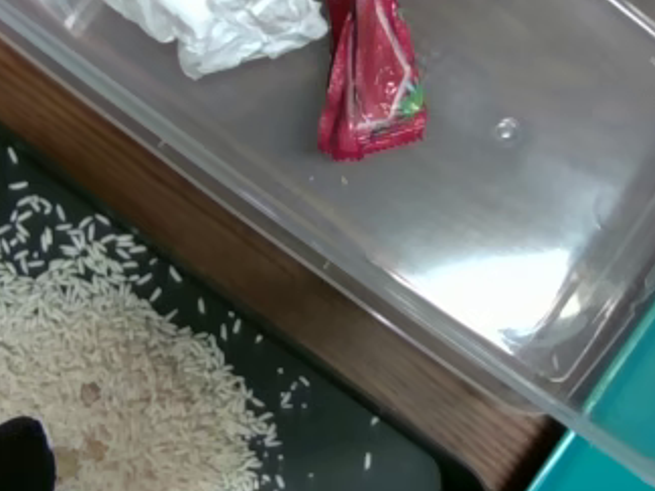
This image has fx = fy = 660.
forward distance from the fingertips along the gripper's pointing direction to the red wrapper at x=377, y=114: 18 centimetres.
